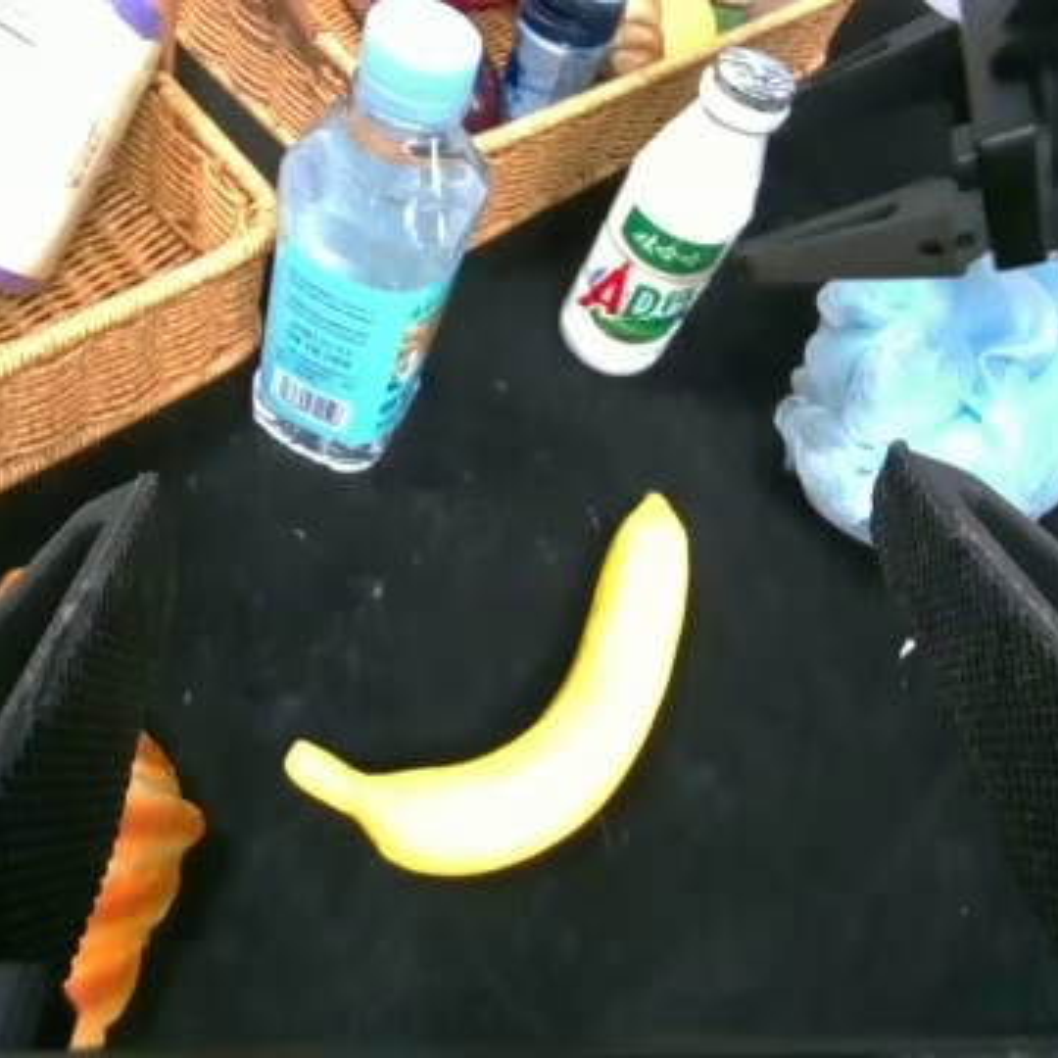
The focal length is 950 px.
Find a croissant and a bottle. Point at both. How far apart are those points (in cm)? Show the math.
Croissant: pixel (160, 827), depth ≈ 26.3 cm
Bottle: pixel (383, 180), depth ≈ 27.5 cm
Offset across the image ≈ 19.4 cm
Depth offset = 27.5 − 26.3 = 1.2 cm
Total distance = √(offset across the image² + depth offset²) = √(19.4² + 1.2²) = 19.4 cm
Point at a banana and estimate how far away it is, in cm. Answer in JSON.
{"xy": [468, 818], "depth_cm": 29.4}
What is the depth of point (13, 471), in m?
0.336
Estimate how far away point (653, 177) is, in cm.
36.5
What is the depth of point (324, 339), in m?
0.320
